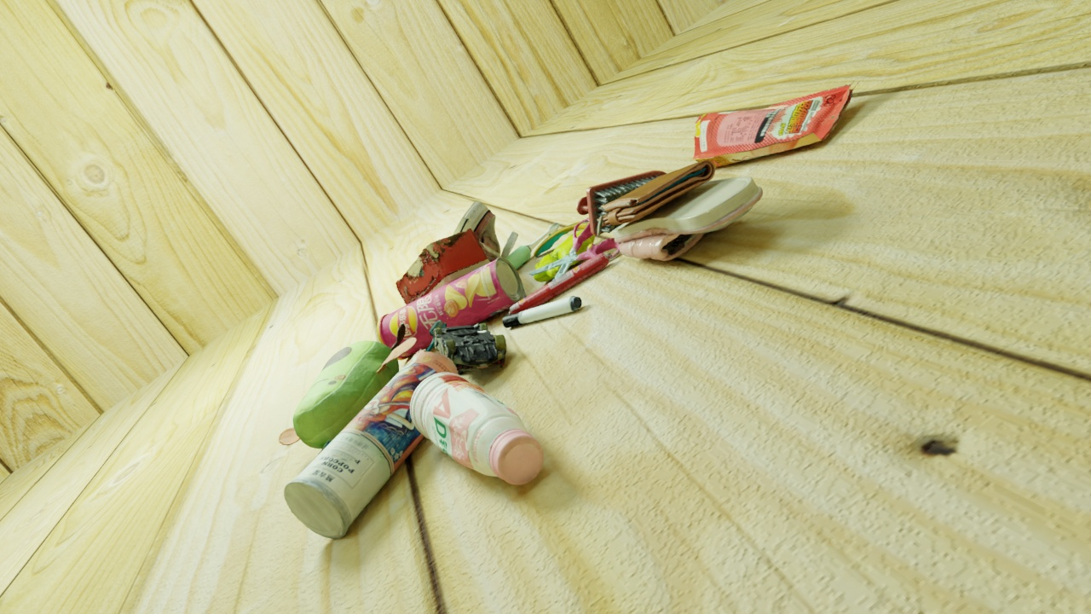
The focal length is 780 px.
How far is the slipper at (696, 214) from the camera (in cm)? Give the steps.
Opposite edges: (625, 255), (757, 185)
True size parallel to the image plane ≈ 16.7 cm
Apparent size = sqrt((757 - 625)^2 + (255 - 185)^2) = 149 px
Depth = focal length * true size / apparent size = 780 * 16.7 / 149 = 87.4 cm
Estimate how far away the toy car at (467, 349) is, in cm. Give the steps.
Opposite edges: (427, 349), (506, 352)
True size parallel to the image plane ≈ 9.3 cm
Apparent size = sqrt((506 - 427)^2 + (352 - 349)^2) = 79 px
Depth = focal length * true size / apparent size = 780 * 9.3 / 79 = 91.8 cm
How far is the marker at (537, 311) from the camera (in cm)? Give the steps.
Opposite edges: (502, 323), (582, 301)
True size parallel to the image plane ≈ 9.9 cm
Apparent size = sqrt((582 - 502)^2 + (323 - 301)^2) = 83 px
Depth = focal length * true size / apparent size = 780 * 9.9 / 83 = 93.0 cm
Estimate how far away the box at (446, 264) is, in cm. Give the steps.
Opposite edges: (396, 286), (478, 241)
True size parallel to the image plane ≈ 14.2 cm
Apparent size = sqrt((478 - 396)^2 + (286 - 241)^2) = 94 px
Depth = focal length * true size / apparent size = 780 * 14.2 / 94 = 117.8 cm
